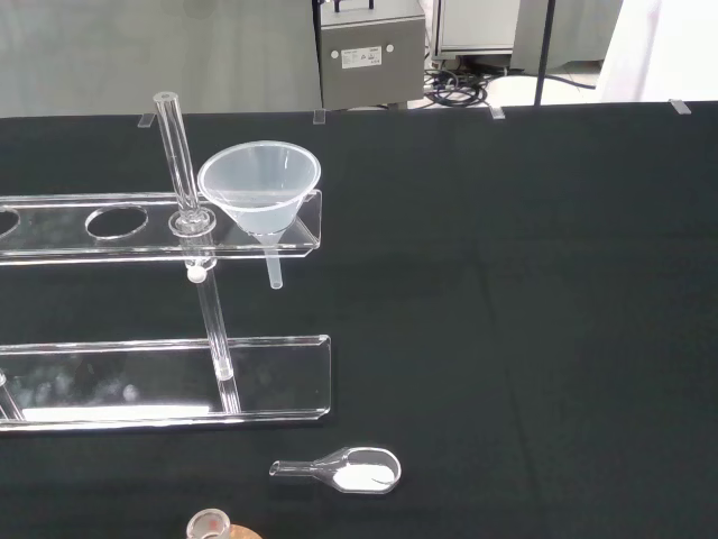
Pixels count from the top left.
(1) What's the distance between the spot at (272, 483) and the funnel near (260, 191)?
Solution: Close to 23.7 centimeters.
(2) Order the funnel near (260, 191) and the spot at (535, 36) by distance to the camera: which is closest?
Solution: It's the funnel near (260, 191).
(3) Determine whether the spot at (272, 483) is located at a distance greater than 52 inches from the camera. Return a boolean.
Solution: false
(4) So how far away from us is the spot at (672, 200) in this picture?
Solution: Somewhere near 87.2 centimeters.
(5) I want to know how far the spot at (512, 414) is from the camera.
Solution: About 61.4 centimeters from the camera.
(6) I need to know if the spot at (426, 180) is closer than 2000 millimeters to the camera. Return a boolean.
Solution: true
